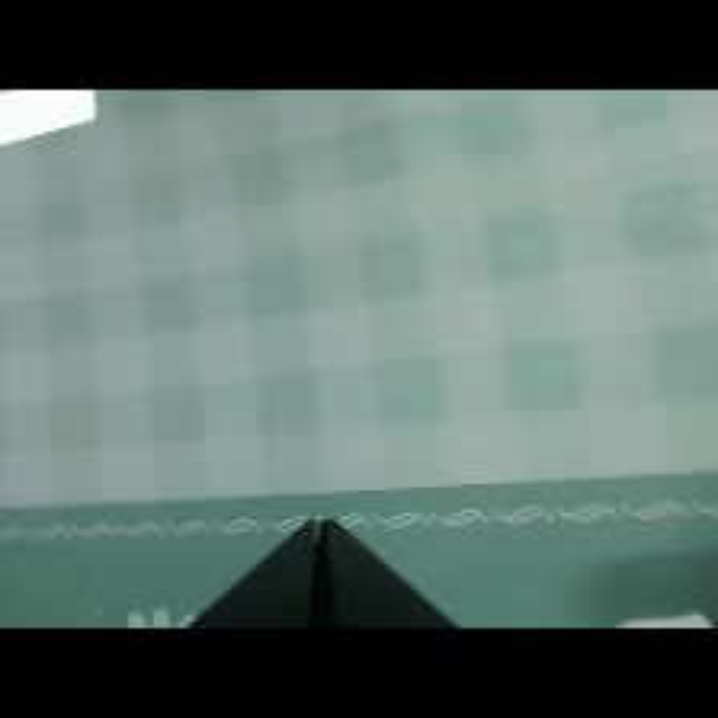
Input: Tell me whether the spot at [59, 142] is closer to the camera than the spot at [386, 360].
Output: no
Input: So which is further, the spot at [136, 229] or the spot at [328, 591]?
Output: spot at [136, 229]
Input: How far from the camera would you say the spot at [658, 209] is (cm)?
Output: 42.3
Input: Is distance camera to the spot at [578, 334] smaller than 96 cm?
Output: yes
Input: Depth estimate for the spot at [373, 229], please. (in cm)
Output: 47.2
